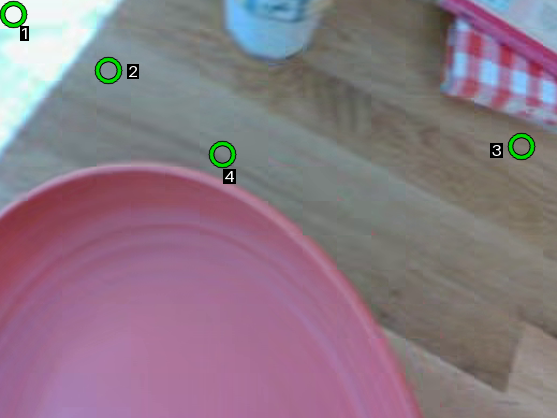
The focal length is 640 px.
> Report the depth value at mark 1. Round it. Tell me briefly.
The z-distance from the camera to mark 1 is 18 inches.
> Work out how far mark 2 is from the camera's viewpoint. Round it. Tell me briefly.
From the lens, mark 2 is about 17 inches away.
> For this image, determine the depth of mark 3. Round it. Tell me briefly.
In camera coordinates, mark 3 has a depth of 19 inches.
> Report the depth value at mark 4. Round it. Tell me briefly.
The camera's distance to mark 4 comes out to 17 inches.
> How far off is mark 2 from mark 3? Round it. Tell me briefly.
Mark 3 and mark 2 are 12 inches apart.
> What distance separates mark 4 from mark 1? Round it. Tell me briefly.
Going straight from mark 4 to mark 1 covers 7 inches.
